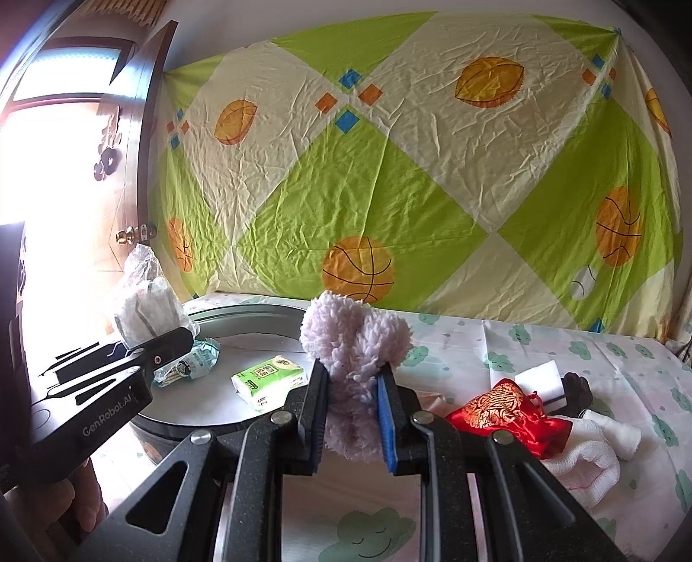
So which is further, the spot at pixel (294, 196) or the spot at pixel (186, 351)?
spot at pixel (294, 196)
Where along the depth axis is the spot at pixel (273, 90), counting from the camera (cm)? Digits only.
44
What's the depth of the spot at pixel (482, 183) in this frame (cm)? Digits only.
38
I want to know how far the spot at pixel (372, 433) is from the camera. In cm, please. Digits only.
11
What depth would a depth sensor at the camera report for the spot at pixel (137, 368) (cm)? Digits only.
10
